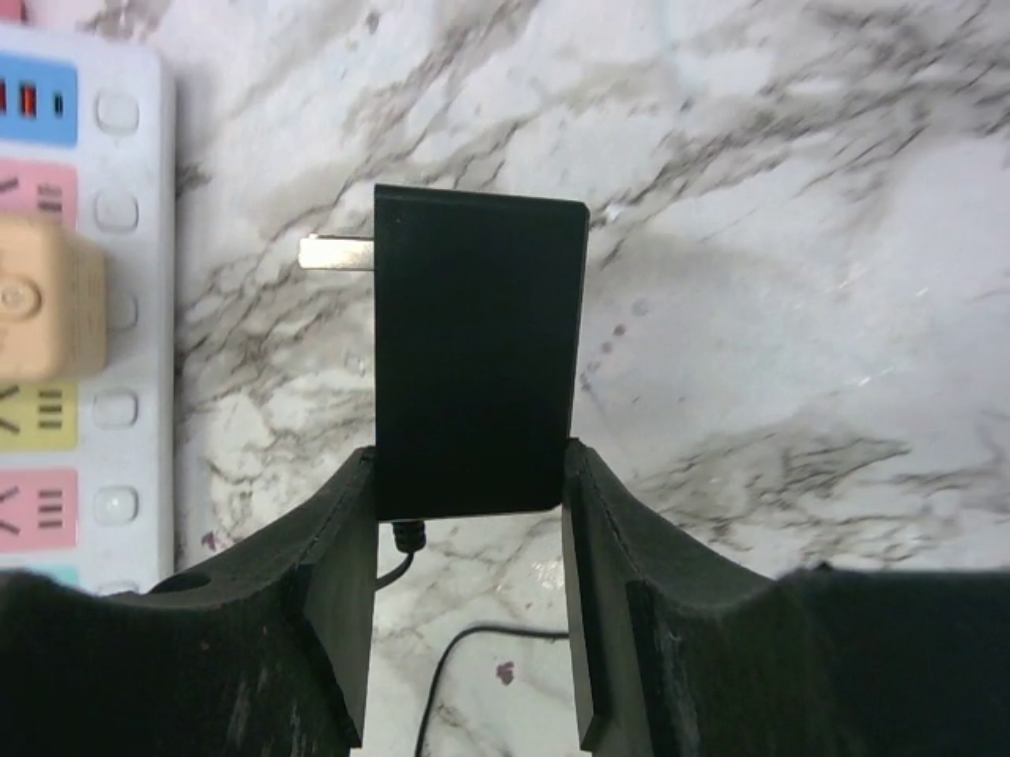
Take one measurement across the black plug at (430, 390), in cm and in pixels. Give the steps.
Physical span ≈ 7.1 cm
Opposite edges: (420, 519), (447, 191)
Span in the image = √((447 − 420)² + (519 − 191)²) = 329 px
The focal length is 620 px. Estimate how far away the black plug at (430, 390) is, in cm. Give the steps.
Depth = focal length × physical span / span in the image = 620 × 7.1 / 329 = 13.4 cm
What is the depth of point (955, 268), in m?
0.202
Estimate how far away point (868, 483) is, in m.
0.210
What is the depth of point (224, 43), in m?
0.282
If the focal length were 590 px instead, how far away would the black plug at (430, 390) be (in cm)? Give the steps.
Depth = focal length × physical span / span in the image = 590 × 7.1 / 329 = 12.7 cm
